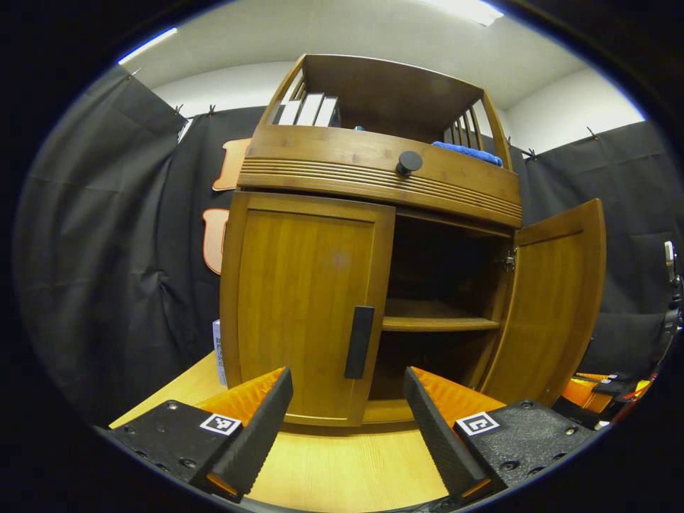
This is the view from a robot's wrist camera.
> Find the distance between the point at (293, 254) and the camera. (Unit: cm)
35.3 centimeters
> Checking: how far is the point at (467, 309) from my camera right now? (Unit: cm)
51.1 centimeters
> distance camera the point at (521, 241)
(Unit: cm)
36.4 centimeters
